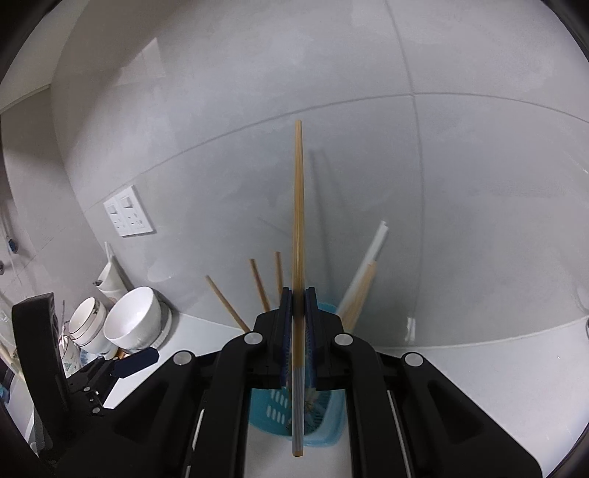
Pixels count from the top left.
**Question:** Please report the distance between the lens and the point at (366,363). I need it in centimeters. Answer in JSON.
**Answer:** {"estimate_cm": 6.2}

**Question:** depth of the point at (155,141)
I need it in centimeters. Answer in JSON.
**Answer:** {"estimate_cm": 22.2}

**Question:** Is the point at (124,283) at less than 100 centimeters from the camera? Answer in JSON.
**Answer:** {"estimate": true}

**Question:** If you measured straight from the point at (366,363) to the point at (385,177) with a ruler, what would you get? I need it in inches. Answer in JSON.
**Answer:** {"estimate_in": 6.0}

